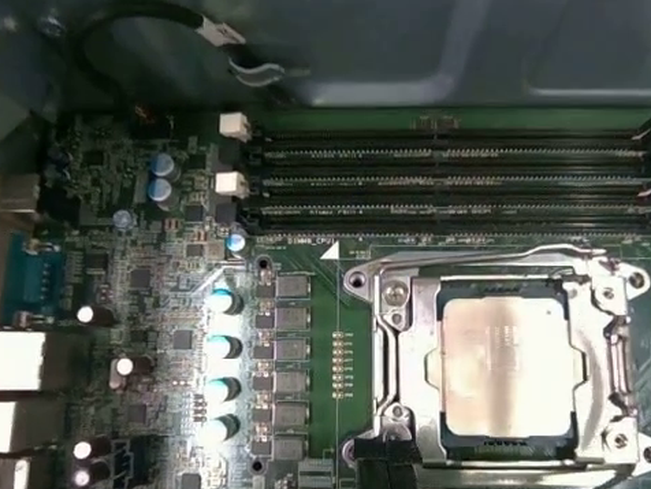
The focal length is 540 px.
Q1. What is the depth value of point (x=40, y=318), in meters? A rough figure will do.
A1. About 0.19 m.

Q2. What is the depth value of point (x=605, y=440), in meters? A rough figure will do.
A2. About 0.16 m.

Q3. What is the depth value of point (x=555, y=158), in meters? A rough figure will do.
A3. About 0.19 m.

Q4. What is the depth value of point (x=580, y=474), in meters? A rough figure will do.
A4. About 0.17 m.

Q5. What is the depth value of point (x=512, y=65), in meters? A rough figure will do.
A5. About 0.17 m.

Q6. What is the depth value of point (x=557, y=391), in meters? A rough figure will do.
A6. About 0.17 m.

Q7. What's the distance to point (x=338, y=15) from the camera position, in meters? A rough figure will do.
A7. About 0.15 m.

